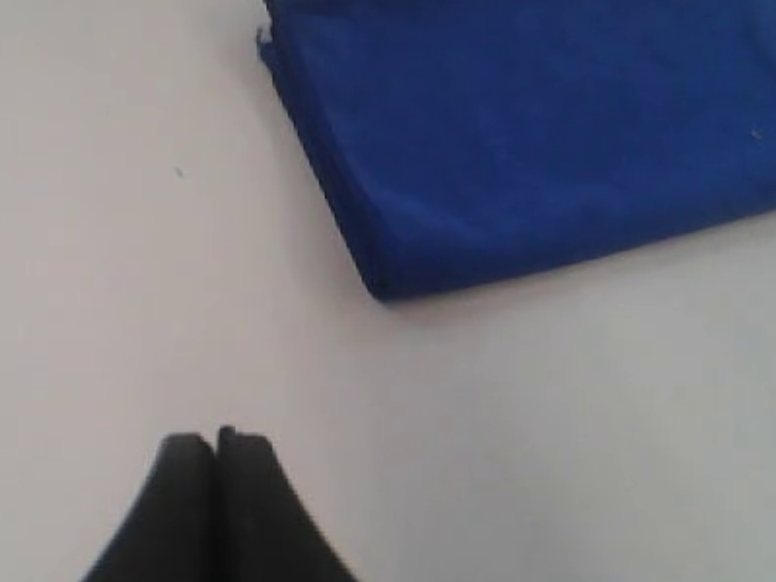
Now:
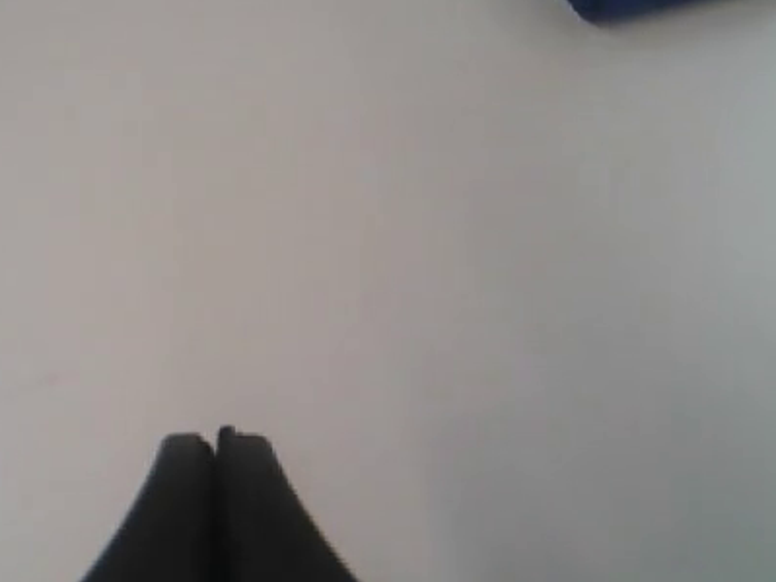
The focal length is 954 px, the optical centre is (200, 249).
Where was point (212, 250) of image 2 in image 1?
[16, 524]
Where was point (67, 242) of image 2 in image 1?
out of view
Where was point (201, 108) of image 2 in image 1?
[11, 340]
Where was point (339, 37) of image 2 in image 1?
[150, 270]
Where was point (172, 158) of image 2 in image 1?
out of view
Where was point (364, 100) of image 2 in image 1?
[169, 352]
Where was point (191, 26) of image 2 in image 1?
[5, 230]
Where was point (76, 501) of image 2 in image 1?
out of view
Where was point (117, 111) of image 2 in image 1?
out of view
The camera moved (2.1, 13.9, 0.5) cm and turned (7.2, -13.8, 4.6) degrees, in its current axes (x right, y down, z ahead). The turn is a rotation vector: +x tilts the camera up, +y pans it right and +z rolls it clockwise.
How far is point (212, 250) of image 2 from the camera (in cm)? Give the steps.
Match in image 1: (16, 524)
Lens distortion: small
Without the rotation = (16, 524) rotated by (-7.2, 13.8, -4.6) degrees = (273, 660)
Disparity in y = 660 − 250 = 410 px
Pixels from centre = 660 − 249 = 411 px
Depth = (focal length × move down − pixels from centre × move ahead) / disparity = (954 × 13.9 − 411 × 0.5) / 410 = (13260.6 − 205.5) / 410 = 13055.1 / 410 = 31.8 cm
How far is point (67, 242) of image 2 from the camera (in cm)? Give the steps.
Match in image 1: out of view, so can't triangulate
Depth ≈ 33.4 cm
